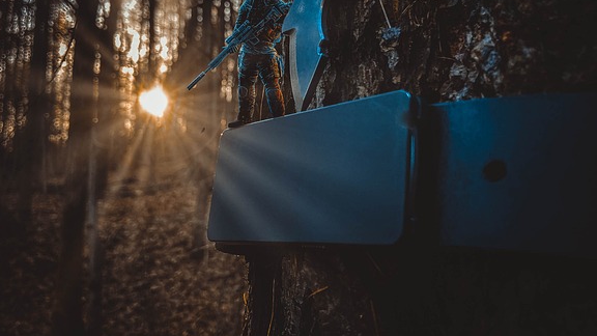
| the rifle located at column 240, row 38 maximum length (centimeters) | 4 |
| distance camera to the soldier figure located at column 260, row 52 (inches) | 5 |
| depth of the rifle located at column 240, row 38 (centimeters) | 14 |
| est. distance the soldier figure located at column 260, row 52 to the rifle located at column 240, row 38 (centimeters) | 1 |
